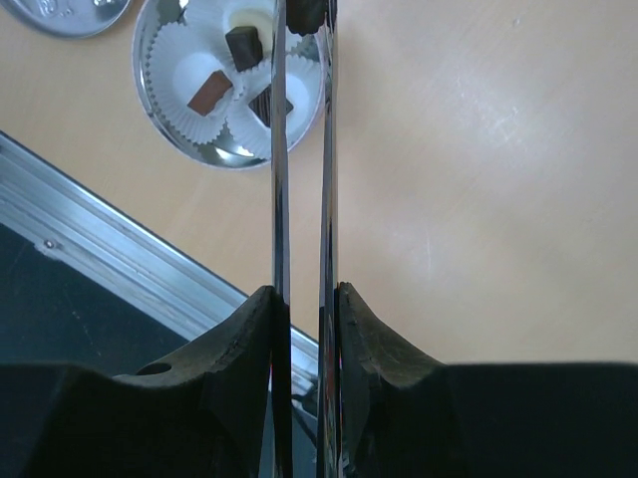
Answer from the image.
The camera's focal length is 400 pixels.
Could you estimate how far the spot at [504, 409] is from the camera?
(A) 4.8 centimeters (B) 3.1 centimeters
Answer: B
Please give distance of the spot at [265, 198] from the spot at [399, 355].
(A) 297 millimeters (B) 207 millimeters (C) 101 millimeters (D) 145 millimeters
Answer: A
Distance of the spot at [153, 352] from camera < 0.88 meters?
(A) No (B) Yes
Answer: B
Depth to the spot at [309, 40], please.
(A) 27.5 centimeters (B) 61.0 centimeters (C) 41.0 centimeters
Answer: A
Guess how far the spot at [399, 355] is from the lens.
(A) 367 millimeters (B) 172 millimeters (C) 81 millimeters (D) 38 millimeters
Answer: C
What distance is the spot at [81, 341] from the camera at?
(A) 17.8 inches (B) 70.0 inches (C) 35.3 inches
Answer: A
